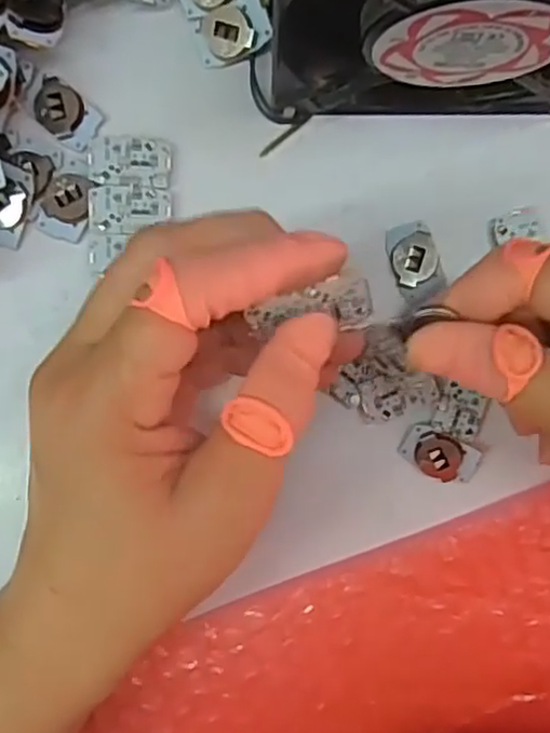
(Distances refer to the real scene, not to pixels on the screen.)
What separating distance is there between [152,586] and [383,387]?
0.121 metres

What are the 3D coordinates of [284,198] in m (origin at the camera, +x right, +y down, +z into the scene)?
(0.004, -0.065, 0.279)

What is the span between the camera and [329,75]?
25.3cm

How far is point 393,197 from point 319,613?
0.163 meters

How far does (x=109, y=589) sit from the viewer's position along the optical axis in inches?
7.39

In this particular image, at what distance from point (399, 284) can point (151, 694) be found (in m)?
0.184

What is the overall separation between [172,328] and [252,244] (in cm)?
3.3

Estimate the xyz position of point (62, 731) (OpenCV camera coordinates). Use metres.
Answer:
(-0.061, 0.106, 0.202)

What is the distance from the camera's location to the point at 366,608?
254 mm

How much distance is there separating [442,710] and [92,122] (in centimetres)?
26.3

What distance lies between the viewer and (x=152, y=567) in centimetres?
18.8

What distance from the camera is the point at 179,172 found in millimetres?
276

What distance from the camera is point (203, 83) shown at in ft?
0.912

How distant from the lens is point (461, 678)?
26.1cm

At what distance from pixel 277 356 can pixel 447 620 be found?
128 millimetres

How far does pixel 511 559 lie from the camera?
0.827ft

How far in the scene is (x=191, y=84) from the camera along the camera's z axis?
278mm

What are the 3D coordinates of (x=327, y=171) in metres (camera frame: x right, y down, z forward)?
(0.021, -0.076, 0.279)
